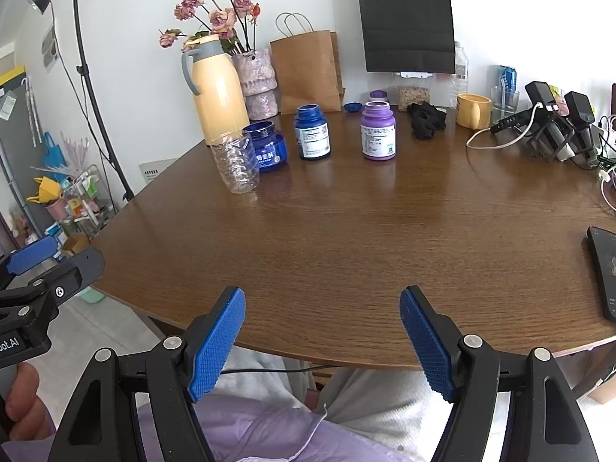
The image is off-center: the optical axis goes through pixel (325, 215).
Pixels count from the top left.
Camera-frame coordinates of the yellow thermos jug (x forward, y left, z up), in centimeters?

(58.4, 28.0, 32.9)

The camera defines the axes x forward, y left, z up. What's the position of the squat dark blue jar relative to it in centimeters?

(45.4, 10.5, 12.8)

